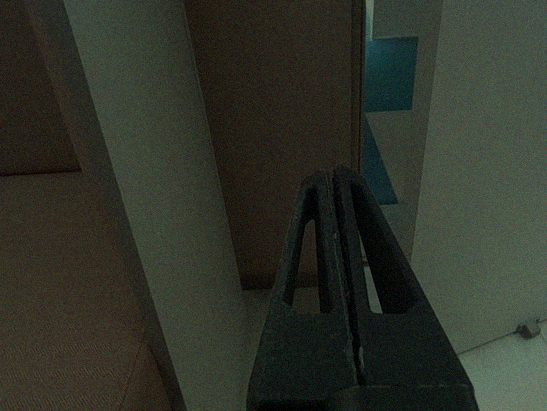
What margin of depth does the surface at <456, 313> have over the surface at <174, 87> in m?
0.194 meters

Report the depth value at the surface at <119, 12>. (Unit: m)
0.431 meters

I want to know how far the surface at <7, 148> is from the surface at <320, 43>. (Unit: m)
0.589 meters

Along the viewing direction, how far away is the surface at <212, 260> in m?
0.743 meters

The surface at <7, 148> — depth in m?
0.760 meters

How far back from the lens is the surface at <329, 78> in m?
0.815 meters

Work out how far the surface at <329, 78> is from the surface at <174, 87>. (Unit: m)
0.338 meters

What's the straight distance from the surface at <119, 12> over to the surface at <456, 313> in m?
0.735 meters

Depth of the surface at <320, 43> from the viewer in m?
0.785 meters

